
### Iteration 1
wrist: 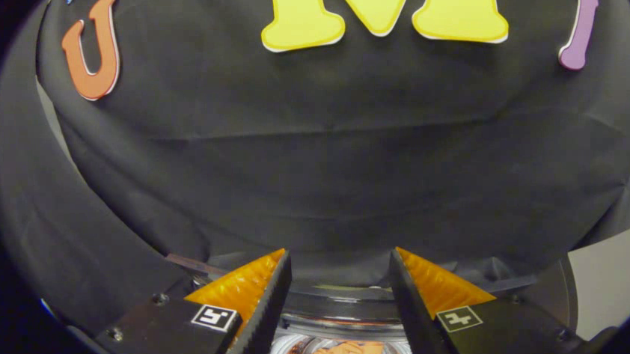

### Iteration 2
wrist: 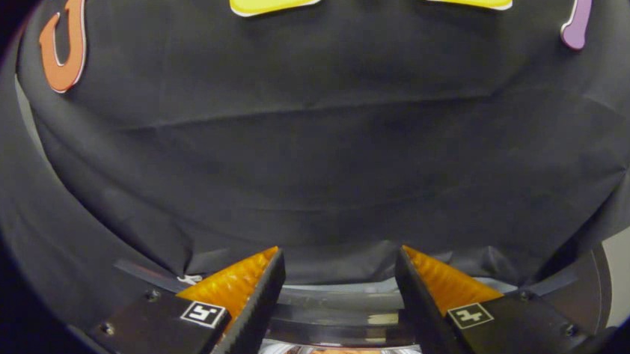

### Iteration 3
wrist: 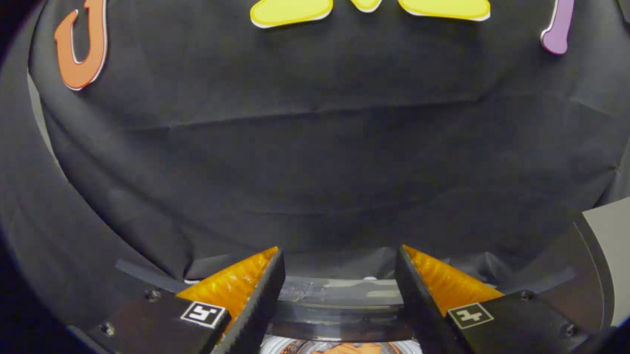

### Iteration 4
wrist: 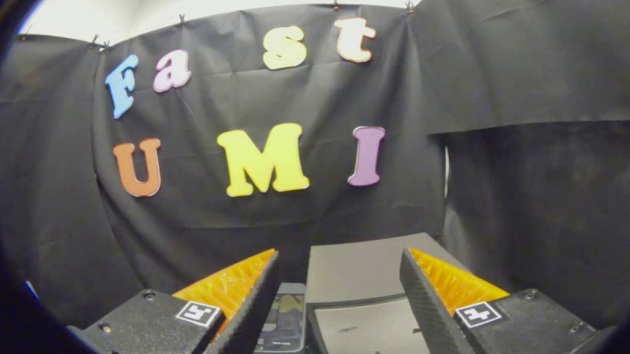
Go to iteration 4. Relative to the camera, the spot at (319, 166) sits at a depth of 72.6 cm.
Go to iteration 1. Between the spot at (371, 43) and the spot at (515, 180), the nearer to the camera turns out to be the spot at (371, 43).
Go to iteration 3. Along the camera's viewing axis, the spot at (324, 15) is 25.4 cm out.
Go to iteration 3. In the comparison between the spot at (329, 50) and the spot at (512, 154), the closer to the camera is the spot at (329, 50).
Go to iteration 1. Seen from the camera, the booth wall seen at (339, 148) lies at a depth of 44.8 cm.
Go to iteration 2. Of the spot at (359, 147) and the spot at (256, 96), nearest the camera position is the spot at (256, 96).
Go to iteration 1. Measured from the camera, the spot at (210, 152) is 50.6 cm away.
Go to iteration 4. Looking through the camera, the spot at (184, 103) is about 65.2 cm away.
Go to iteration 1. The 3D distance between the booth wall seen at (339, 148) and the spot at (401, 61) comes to 21.5 cm.
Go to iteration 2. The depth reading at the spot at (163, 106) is 36.2 cm.
